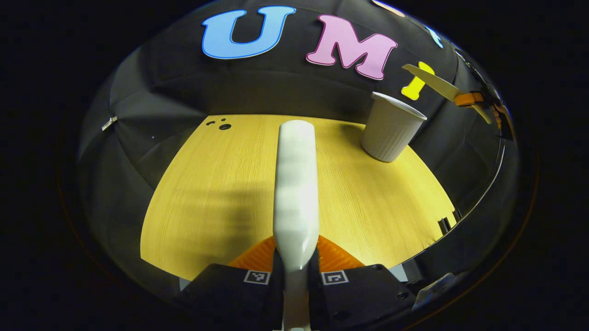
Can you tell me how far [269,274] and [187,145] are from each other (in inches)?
22.50

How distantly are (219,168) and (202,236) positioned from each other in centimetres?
22.2

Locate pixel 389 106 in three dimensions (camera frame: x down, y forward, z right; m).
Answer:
(-0.226, 0.360, 0.306)

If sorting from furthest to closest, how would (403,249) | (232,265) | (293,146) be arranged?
(403,249)
(293,146)
(232,265)

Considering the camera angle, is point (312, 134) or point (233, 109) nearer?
point (312, 134)

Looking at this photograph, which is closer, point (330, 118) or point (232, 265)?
point (232, 265)

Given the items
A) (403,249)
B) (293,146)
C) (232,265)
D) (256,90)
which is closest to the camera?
(232,265)

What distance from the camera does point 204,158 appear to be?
16.02 inches

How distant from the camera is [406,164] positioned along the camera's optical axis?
1.707ft

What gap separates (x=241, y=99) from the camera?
550 mm

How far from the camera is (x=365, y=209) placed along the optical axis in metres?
0.342

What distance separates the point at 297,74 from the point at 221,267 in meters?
0.631

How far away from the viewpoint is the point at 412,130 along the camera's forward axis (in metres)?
0.350

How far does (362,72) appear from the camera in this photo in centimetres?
44.3

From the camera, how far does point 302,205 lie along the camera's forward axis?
110mm

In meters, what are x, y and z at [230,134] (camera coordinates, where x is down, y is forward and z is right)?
(-0.146, 0.513, -0.246)

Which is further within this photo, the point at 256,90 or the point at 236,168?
the point at 256,90

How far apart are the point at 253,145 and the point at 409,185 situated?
59.2cm

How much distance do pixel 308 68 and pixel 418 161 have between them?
2.369 feet

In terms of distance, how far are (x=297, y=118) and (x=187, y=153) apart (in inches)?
19.87

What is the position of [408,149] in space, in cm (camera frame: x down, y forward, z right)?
(-11.8, 63.1, 63.4)

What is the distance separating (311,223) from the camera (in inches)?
4.15

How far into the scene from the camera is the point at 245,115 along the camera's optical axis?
2.099ft
